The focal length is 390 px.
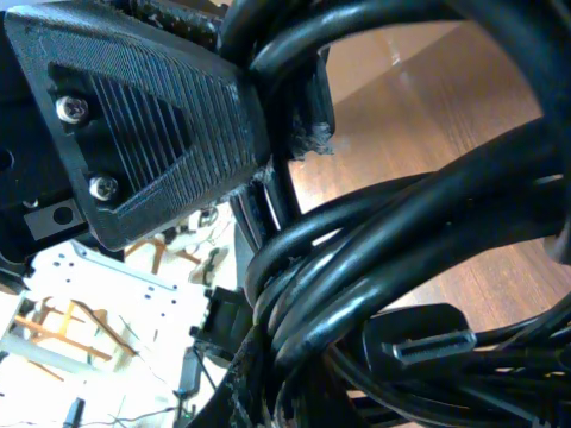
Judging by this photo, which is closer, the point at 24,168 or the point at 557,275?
the point at 24,168

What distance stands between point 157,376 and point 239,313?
1.795 metres

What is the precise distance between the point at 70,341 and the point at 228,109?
2.335m

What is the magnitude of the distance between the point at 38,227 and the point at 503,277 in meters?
0.472

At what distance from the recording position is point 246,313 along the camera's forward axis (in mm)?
460

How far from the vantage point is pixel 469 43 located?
2.434ft

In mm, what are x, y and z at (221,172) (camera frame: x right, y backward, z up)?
(-12, -73, 8)

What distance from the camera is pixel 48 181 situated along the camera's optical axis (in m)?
0.113

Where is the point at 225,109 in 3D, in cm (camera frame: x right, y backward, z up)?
(-1.0, -6.4, 1.7)

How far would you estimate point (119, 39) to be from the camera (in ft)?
0.236

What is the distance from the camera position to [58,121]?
3.79 inches

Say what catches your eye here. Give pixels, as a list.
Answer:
- flat plug (420,339)

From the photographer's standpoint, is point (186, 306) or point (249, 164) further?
point (186, 306)

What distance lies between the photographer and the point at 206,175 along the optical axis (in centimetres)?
7.5

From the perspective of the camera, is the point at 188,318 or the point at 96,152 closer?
the point at 96,152

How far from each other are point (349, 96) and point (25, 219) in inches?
33.22

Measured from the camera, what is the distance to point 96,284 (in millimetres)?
426

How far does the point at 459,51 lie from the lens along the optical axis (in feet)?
2.443
